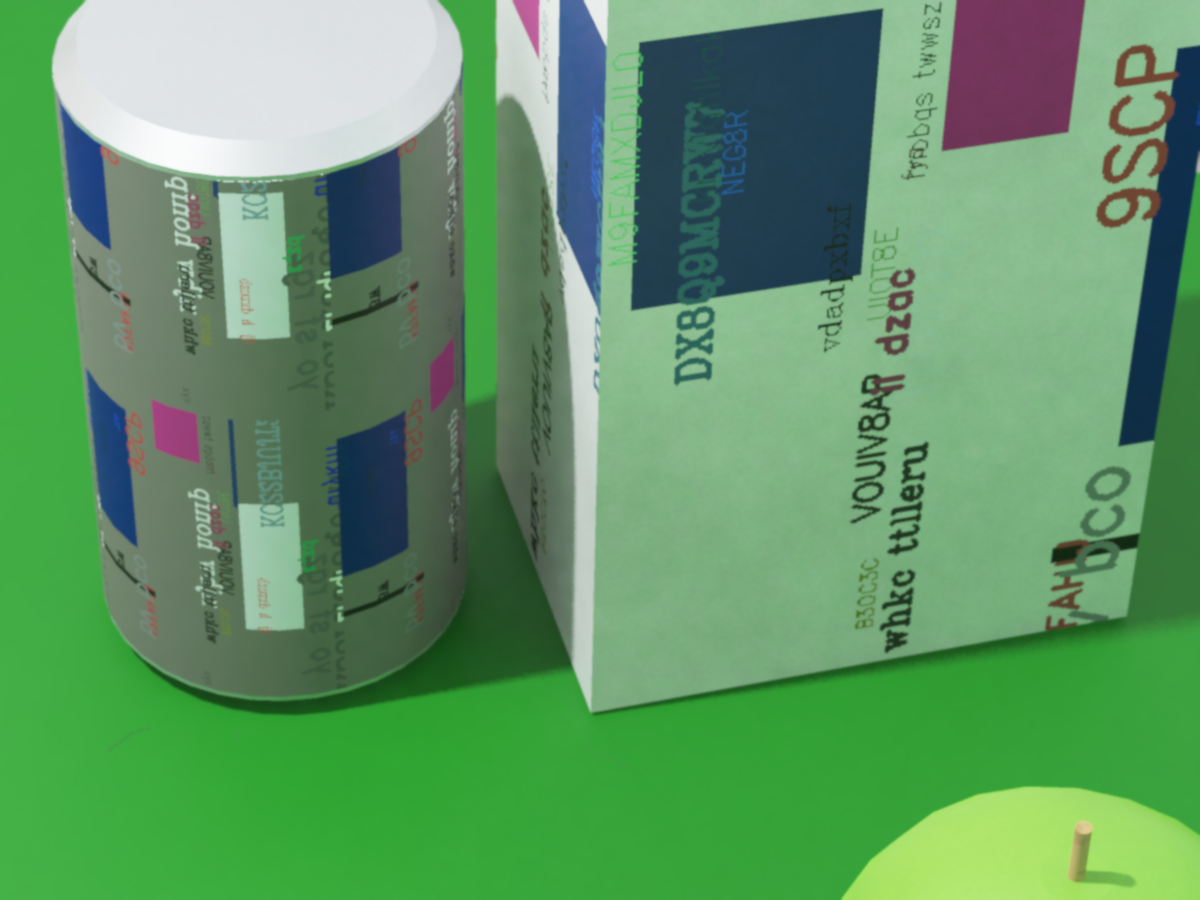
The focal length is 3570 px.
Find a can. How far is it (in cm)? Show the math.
Location: (271, 330)
Opposite edges: (80, 351), (464, 348)
Apparent size = √((464 - 80)² + (351 - 348)²) = 384 px
True size ≈ 6.5 cm
Distance from the camera = focal length × true size / apparent size = 3570 × 6.5 / 384 = 60.4 cm
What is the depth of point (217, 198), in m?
0.556
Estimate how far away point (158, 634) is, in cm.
62.7
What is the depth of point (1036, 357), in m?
0.605
